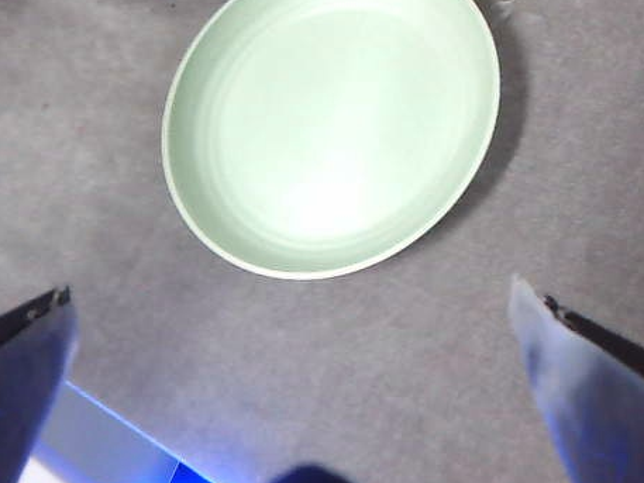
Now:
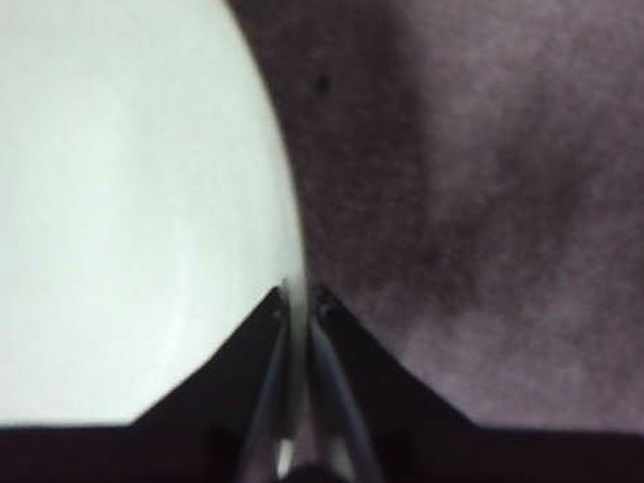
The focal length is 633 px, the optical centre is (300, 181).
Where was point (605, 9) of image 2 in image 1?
[572, 50]
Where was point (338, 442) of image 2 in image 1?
on the gripper
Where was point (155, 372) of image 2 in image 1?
[373, 183]
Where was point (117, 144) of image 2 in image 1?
[369, 89]
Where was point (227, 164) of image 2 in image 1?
[419, 97]
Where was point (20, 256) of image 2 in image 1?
[312, 135]
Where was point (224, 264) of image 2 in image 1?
[412, 137]
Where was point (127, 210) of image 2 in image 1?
[369, 115]
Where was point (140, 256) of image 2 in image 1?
[372, 135]
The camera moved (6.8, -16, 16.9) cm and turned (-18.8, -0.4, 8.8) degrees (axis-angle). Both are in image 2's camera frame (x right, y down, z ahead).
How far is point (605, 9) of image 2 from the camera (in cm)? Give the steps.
In image 1: (572, 50)
Lens distortion: small
Without the rotation = (572, 50) rotated by (18.8, 0.4, -8.8) degrees = (574, -242)
Disparity in y = -242 - 9 = -251 px
Pixels from centre = -242 - 181 = -423 px
Depth = (focal length * move down - pixels from centre * move ahead) / disparity = (633 * (-16) - (-423) * 16.9) / (-251) = (-10128 - (-7148.7)) / (-251) = -2979.3 / (-251) = 11.9 cm
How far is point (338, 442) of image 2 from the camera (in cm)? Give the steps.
In image 1: it moves with the camera, so can't triangulate
Estimated depth: about 9.2 cm
